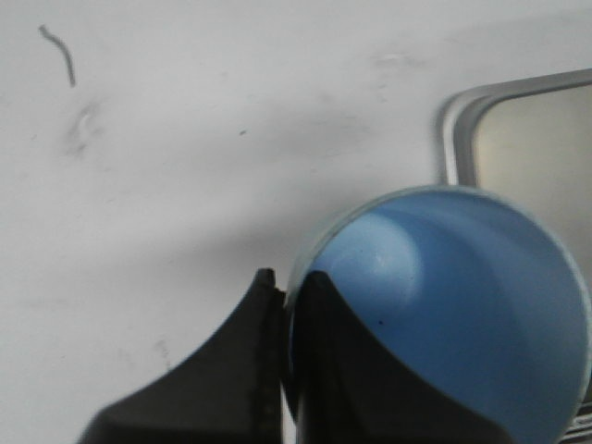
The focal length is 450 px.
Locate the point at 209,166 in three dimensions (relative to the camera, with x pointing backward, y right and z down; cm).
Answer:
(-24.8, -4.8, -1.9)

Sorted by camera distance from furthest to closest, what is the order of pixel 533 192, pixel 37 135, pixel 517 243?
pixel 37 135, pixel 533 192, pixel 517 243

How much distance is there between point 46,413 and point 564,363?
25.5 centimetres

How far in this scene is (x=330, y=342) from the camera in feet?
0.28

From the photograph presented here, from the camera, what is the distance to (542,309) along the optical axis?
0.462 feet

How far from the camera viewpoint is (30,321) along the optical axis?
0.811 ft

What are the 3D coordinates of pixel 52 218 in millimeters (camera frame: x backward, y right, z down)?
(-245, -131, 9)

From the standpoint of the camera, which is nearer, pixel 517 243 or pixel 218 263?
pixel 517 243

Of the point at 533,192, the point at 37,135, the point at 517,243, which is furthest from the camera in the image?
the point at 37,135

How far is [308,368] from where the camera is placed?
91 millimetres

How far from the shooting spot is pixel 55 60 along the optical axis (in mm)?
241

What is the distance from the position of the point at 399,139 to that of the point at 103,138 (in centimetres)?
16.1

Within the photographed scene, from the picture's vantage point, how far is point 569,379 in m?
0.13

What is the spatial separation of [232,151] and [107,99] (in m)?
0.07

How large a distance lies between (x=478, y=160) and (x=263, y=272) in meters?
0.14

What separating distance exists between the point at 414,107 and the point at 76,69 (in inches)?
7.19

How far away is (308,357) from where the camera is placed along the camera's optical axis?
9.2 cm

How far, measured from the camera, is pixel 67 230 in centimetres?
24.6

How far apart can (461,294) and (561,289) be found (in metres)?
0.04

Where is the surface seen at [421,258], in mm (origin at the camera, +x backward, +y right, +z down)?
(-182, 50, 23)

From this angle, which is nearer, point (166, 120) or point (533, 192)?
point (533, 192)

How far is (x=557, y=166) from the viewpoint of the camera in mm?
216

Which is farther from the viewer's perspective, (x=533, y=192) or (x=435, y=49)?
(x=435, y=49)
